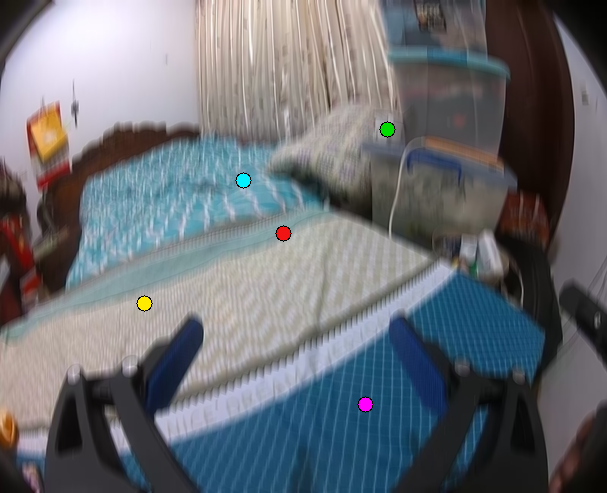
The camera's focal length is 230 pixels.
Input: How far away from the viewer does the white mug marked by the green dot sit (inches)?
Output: 20.9 inches
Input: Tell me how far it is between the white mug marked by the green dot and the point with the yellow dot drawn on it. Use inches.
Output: 27.9 inches
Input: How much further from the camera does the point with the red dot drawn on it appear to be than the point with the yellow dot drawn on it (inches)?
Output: 7.4 inches
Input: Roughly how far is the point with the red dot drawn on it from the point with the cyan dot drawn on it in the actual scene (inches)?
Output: 20.4 inches
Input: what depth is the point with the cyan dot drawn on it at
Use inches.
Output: 37.6 inches
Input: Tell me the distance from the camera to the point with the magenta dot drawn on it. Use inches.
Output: 8.1 inches
